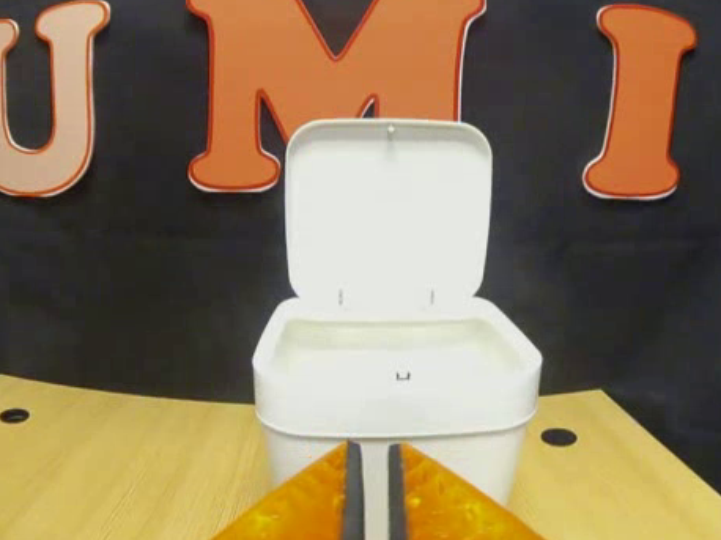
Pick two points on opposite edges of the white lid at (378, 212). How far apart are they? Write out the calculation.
Actual size: about 18.2 cm
Edges: (286, 210), (489, 215)
Size in pixels = sqrt((489 - 286)^2 + (215 - 210)^2) = 203 px
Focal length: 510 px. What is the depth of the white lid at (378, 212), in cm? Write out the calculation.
Depth = focal length * actual size / size in pixels = 510 * 18.2 / 203 = 45.7 cm
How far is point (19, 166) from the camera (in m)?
0.593
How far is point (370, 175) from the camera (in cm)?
44.1
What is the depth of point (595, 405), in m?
0.687
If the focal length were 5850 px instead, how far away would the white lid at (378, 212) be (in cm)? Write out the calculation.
Depth = focal length * actual size / size in pixels = 5850 * 18.2 / 203 = 524.5 cm
